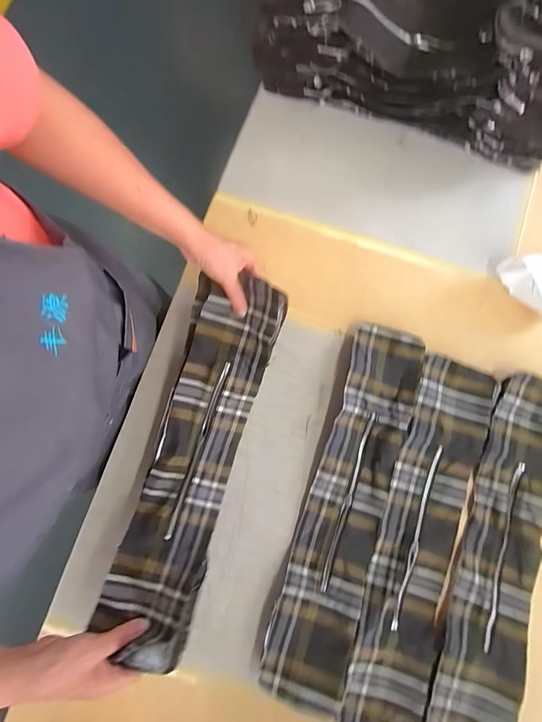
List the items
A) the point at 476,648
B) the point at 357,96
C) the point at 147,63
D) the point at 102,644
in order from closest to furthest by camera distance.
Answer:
the point at 102,644
the point at 476,648
the point at 357,96
the point at 147,63

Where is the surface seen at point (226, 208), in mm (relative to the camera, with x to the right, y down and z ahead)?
(-76, -267, 591)

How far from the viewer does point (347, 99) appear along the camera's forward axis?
596mm

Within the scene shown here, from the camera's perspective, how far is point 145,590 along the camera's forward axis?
0.478 m

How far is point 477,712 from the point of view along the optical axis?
1.517ft

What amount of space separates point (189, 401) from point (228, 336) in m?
0.115

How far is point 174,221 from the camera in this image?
1.338ft

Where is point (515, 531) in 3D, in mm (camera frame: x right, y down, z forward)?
(362, 249, 503)

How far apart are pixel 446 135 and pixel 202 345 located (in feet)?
1.922

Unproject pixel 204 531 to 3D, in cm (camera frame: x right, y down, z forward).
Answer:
(-9.2, 23.8, 49.9)

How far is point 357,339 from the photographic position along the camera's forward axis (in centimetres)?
54.4

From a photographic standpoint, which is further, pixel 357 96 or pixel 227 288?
pixel 357 96

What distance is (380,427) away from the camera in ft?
1.764

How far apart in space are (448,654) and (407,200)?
0.712 m

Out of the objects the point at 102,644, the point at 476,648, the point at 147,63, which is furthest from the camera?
the point at 147,63

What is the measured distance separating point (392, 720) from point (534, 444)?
0.420 meters

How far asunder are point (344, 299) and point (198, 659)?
58.6 centimetres

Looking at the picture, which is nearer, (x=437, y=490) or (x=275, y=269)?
(x=437, y=490)

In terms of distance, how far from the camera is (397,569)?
1.648 feet

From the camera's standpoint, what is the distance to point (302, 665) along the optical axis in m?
0.490

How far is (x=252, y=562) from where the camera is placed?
53.5 cm

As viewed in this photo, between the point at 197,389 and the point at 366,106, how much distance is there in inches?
22.90

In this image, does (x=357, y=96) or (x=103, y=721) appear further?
(x=357, y=96)
